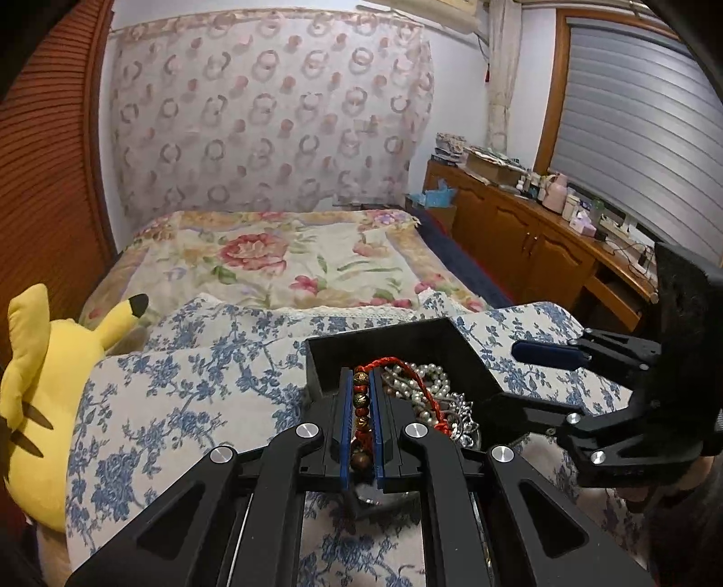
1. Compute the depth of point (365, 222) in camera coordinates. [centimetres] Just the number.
125
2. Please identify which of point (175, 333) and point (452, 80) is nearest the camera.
point (175, 333)
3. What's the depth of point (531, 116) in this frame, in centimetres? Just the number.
136
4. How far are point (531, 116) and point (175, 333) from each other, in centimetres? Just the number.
233
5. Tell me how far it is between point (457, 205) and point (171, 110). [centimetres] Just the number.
209
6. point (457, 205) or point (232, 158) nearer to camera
point (232, 158)
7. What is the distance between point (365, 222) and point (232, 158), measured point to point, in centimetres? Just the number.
110
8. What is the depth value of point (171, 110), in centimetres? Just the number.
113
